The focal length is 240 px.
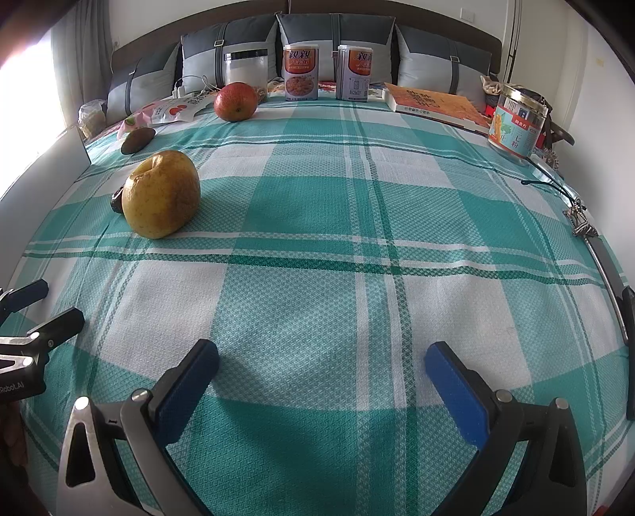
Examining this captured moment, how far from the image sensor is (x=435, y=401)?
93 mm

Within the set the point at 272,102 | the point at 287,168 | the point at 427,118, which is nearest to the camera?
the point at 287,168

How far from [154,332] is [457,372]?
0.486ft

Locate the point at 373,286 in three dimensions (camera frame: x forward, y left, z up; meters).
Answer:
(0.132, -0.029, -0.007)

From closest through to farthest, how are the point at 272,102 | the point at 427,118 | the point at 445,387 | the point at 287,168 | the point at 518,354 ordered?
the point at 445,387, the point at 518,354, the point at 287,168, the point at 427,118, the point at 272,102

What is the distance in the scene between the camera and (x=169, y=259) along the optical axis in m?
0.141

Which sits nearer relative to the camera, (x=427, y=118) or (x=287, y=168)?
(x=287, y=168)

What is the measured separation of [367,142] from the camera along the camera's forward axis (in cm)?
25.0

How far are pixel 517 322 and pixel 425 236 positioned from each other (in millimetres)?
88

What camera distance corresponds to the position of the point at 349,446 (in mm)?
83

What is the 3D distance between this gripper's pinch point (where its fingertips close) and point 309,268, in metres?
0.041

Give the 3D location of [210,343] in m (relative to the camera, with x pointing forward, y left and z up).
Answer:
(0.098, 0.049, -0.031)

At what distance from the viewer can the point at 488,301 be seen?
125mm

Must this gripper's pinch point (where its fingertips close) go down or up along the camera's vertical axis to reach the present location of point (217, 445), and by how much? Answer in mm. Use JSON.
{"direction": "down", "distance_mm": 38}

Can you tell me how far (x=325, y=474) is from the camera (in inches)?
2.94

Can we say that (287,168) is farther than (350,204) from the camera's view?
Yes

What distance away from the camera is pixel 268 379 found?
0.100 metres

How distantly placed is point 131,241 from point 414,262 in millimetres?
211

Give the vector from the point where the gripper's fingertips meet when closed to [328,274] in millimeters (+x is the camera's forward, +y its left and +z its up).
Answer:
(8, -3, 36)

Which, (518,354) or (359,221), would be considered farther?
(359,221)

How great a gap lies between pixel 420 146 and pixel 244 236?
24.2 cm

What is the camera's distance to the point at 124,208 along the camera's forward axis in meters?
0.127

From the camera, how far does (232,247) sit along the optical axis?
5.83 inches

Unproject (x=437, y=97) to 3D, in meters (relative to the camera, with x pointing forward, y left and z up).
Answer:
(0.377, -0.249, 0.375)

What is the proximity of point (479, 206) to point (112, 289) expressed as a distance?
0.305 meters

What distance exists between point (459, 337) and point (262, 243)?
128 millimetres

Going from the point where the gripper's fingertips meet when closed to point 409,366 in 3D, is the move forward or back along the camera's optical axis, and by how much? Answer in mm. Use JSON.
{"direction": "back", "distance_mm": 25}
